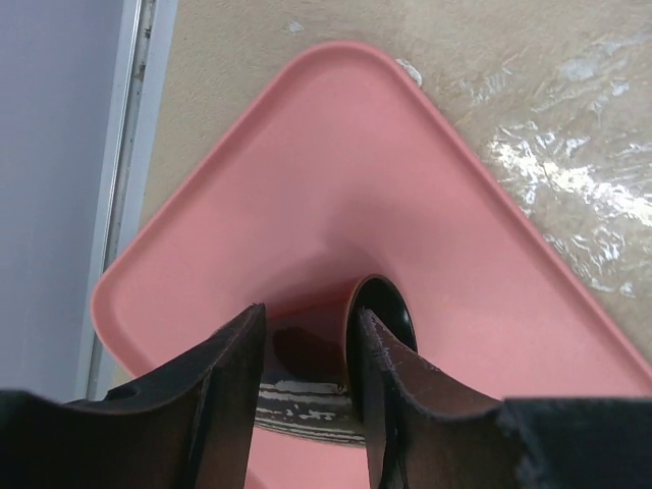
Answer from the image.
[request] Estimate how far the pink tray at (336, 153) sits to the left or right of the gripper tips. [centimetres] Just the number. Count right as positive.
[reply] 1.0
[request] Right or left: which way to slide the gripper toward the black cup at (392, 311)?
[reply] right
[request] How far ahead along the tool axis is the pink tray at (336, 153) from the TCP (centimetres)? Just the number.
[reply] 6.7
